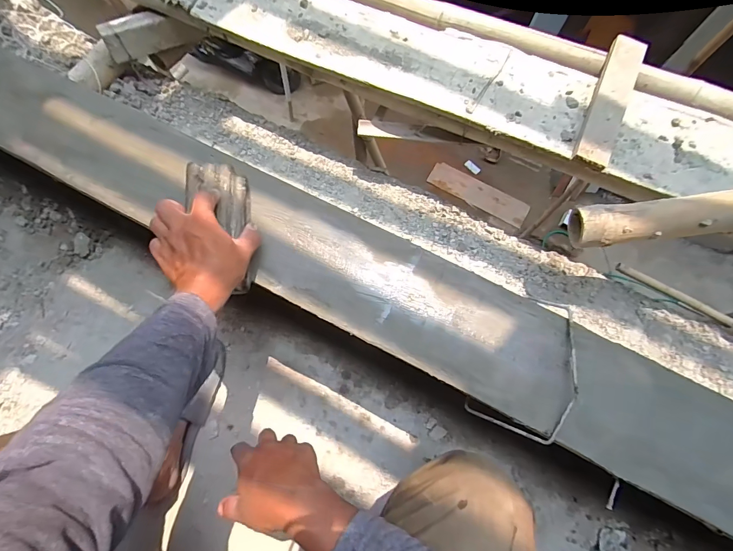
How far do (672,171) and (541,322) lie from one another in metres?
0.361

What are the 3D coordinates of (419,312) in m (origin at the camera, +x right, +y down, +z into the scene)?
(0.068, 0.047, 0.480)

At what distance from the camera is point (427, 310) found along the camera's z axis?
48.1cm

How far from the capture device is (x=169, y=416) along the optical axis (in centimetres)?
31.8

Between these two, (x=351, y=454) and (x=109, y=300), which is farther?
(x=109, y=300)

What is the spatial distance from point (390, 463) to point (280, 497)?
331mm

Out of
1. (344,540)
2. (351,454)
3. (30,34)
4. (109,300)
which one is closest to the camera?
(344,540)

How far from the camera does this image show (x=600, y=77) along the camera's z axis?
2.051ft

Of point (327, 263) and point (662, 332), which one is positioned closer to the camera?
point (327, 263)

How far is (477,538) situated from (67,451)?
36.4 centimetres

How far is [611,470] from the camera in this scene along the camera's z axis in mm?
434

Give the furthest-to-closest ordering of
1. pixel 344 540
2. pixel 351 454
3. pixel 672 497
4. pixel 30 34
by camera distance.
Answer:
pixel 30 34 > pixel 351 454 > pixel 672 497 > pixel 344 540

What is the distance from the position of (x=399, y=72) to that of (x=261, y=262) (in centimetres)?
41.4

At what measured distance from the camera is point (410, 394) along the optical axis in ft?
2.179

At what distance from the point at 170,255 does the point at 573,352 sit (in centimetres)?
48.7

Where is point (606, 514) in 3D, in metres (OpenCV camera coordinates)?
(0.393, 0.391, 0.613)

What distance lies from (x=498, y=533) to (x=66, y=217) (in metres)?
0.882

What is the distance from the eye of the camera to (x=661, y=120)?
0.610 m

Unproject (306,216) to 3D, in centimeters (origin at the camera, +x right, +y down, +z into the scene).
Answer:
(-8.4, -8.2, 51.6)

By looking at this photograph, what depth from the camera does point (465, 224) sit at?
2.455ft

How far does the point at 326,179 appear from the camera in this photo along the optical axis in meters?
0.779

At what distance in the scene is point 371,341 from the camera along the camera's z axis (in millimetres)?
477

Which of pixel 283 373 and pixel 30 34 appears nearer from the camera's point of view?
pixel 283 373
